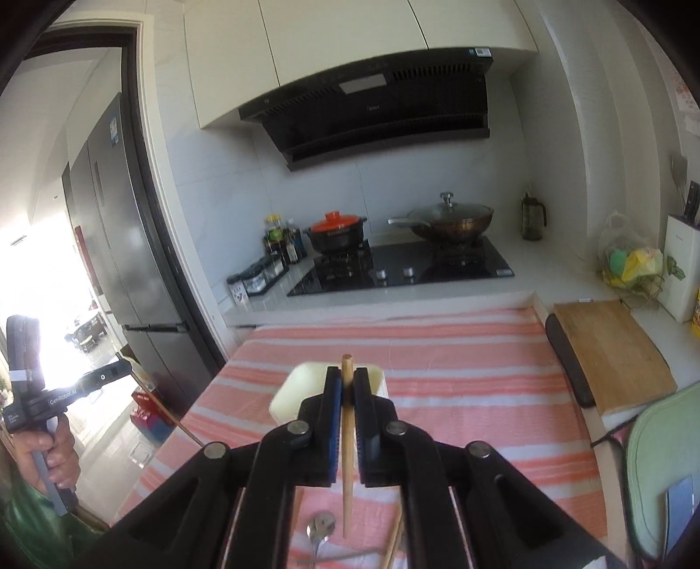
the spoon near (318, 532) distance from lens:
0.28 m.
pixel (241, 357) depth (from camera):
0.73 m.
pixel (141, 247) depth from viewpoint:
0.82 m.
nearer the camera, pixel (532, 226) or pixel (136, 428):
Pixel (532, 226).
pixel (381, 422) vs pixel (394, 159) nearer camera:
Pixel (381, 422).
pixel (211, 113) camera range:
0.75 m.
range the spoon near (318, 532) to pixel (381, 422):
0.36 m.
